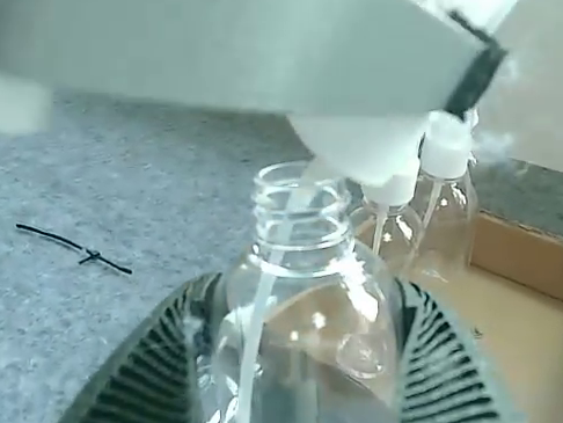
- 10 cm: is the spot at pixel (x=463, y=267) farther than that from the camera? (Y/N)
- Y.
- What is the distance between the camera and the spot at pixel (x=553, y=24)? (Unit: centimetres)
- 38.9 cm.
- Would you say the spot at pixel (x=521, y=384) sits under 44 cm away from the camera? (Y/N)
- Y.
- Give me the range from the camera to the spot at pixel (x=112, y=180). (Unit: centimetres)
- 44.1 cm.
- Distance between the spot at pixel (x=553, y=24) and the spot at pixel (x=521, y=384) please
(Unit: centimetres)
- 28.1 cm.
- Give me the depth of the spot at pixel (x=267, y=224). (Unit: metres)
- 0.105 m.
